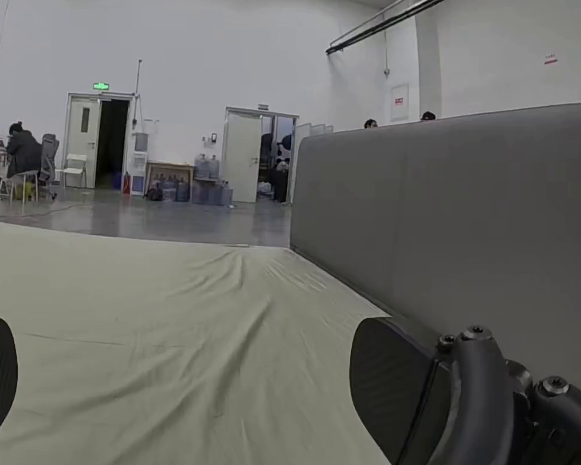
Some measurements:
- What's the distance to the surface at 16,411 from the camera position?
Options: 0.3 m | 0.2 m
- 0.3 m
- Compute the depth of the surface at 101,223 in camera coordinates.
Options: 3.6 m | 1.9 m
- 3.6 m
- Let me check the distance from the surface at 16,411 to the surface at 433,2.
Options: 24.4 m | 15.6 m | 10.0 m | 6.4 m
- 6.4 m
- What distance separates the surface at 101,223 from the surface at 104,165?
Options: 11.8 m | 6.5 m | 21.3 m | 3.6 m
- 3.6 m
